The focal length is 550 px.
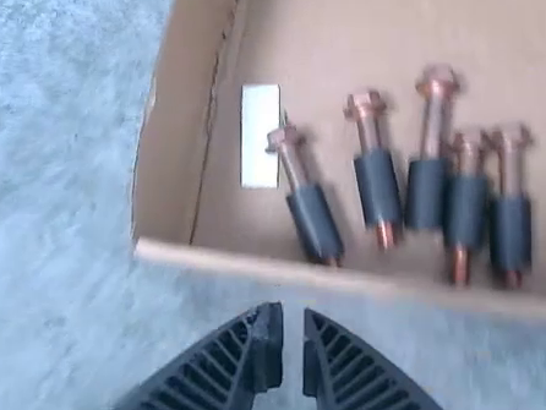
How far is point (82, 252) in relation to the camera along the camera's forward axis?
27.3cm

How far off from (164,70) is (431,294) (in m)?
0.130

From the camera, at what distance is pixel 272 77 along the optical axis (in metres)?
0.279

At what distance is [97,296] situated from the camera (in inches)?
10.56

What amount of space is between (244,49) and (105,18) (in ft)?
0.241

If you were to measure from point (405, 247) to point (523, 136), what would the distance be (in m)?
0.073

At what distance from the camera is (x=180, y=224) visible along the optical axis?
254 mm

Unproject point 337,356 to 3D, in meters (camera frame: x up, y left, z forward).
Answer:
(-0.032, -0.014, 0.115)

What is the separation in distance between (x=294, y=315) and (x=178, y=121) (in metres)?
0.101

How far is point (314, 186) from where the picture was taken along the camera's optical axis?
0.251 meters

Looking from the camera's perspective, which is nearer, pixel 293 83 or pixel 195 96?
pixel 195 96

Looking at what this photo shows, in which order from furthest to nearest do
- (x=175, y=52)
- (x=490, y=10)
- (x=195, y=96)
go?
(x=490, y=10)
(x=195, y=96)
(x=175, y=52)

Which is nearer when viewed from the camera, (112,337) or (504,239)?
(504,239)

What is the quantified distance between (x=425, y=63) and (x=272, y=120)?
8.1cm

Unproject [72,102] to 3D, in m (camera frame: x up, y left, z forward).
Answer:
(0.051, 0.099, 0.290)

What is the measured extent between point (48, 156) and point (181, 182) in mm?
79

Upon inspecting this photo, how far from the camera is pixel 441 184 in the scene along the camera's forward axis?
9.59 inches

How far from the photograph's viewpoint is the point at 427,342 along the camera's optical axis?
0.810ft

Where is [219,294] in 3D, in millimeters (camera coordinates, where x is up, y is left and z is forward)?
(-42, 25, 262)

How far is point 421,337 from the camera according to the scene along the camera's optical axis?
248 millimetres

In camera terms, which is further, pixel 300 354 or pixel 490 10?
pixel 490 10

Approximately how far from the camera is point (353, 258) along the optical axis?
25.7 cm

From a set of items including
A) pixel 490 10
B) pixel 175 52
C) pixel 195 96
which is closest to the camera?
pixel 175 52
